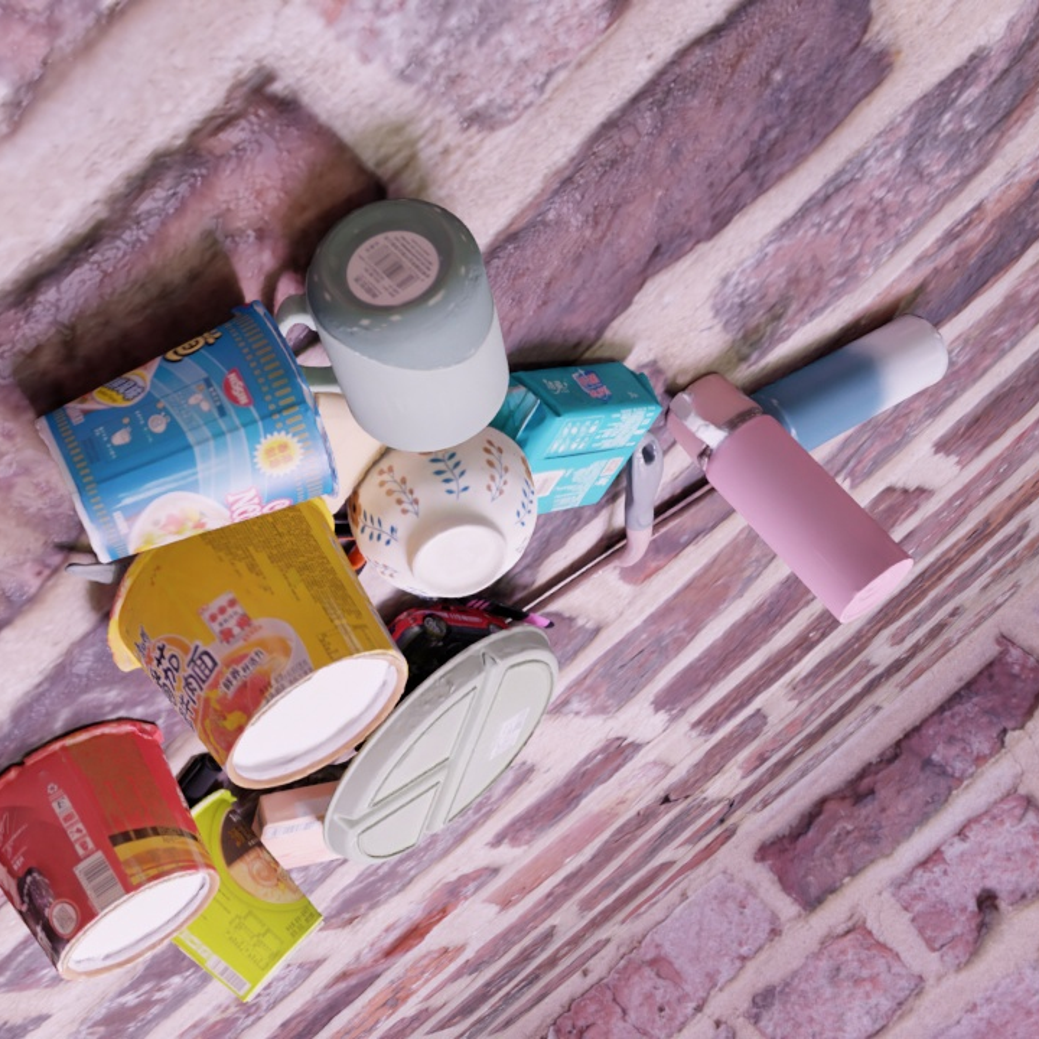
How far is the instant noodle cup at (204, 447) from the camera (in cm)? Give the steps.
Endpoints: (72, 499), (311, 390)
Physical span ≈ 11.8 cm
Span in pixels = √((311 - 72)² + (499 - 390)²) = 263 px
Focal length ≈ 1320 px
Distance = focal length · physical span / span in pixels = 1320 · 11.8 / 263 = 59.2 cm
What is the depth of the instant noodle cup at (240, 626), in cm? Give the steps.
Endpoints: (193, 535), (314, 771)
Physical span ≈ 14.2 cm
Span in pixels = √((314 - 193)² + (771 - 535)²) = 265 px
Distance = focal length · physical span / span in pixels = 1320 · 14.2 / 265 = 70.7 cm
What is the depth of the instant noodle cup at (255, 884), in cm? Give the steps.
Endpoints: (192, 809), (295, 949)
Physical span ≈ 12.5 cm
Span in pixels = √((295 - 192)² + (949 - 809)²) = 174 px
Distance = focal length · physical span / span in pixels = 1320 · 12.5 / 174 = 94.8 cm
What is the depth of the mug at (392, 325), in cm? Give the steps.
Endpoints: (400, 198), (400, 451)
Physical span ≈ 12.0 cm
Span in pixels = 451 - 198 = 253 px
Distance = focal length · physical span / span in pixels = 1320 · 12.0 / 253 = 62.6 cm
